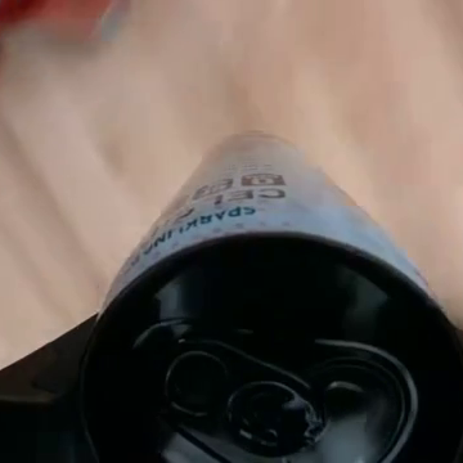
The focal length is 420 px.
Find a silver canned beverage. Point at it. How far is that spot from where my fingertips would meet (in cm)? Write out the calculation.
Where the fingertips would meet: at (258, 303), depth ≈ 10.9 cm
Silver canned beverage: at (272, 355), depth ≈ 7.0 cm
Ahead = object depth - fingertip depth = 7.0 - 10.9 = -3.9 cm
Right of the fingertips ≈ -0.1 cm
Down from the fingertips ≈ 0.2 cm
Straight-line distance = √(ahead² + right² + down²) = √((-3.9)² + (-0.1)² + 0.2²) = 3.9 cm
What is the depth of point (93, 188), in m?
0.268
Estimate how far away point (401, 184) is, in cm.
26.9
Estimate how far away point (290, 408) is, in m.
0.072
